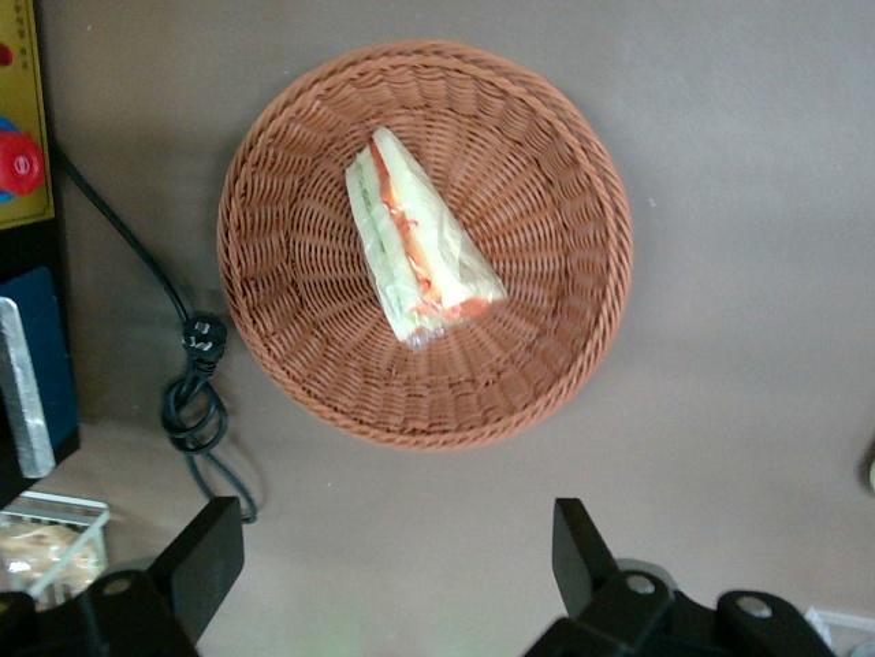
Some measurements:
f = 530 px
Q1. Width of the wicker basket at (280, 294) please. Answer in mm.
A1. Probably around 288 mm.

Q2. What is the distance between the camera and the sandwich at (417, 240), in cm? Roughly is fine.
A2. I'd say 32 cm.

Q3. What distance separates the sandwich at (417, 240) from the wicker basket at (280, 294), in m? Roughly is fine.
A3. 0.16 m or so.

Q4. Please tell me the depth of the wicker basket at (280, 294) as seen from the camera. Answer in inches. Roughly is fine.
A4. It's roughly 17 in from the lens.

